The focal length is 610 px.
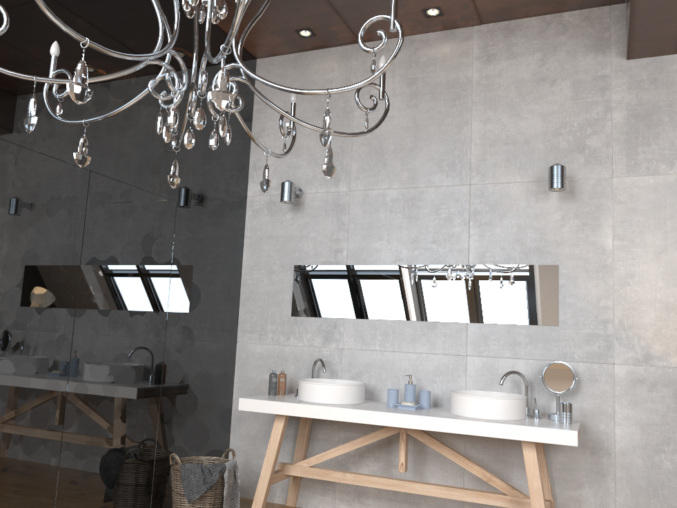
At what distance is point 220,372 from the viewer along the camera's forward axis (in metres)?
4.42

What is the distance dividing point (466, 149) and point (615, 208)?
3.33 feet

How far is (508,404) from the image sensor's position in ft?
11.2

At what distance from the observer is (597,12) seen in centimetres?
394

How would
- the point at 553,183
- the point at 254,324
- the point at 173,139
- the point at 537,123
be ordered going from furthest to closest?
the point at 254,324
the point at 537,123
the point at 553,183
the point at 173,139

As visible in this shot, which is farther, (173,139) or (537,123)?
(537,123)

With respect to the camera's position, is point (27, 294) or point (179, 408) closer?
point (27, 294)

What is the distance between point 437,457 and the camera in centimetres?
392

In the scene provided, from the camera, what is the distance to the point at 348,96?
4.55 meters

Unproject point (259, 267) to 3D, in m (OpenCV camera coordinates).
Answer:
(-0.60, 0.10, 4.63)

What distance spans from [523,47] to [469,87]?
16.6 inches

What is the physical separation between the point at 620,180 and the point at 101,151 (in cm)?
305

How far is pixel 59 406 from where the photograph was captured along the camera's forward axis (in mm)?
3093

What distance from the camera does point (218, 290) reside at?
4404 millimetres

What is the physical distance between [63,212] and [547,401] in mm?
2957

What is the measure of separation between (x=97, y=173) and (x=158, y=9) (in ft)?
4.72

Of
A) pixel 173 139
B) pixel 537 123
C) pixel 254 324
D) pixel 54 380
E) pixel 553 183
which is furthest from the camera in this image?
pixel 254 324

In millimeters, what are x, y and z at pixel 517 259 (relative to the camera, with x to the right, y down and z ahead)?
(1140, 38, 3907)

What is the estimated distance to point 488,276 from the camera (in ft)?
13.0

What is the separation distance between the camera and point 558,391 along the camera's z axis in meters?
3.60

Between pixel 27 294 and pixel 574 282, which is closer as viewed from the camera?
pixel 27 294

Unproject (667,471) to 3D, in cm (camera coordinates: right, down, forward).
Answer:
(184, 122, 342)

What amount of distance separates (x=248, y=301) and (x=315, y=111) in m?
1.53
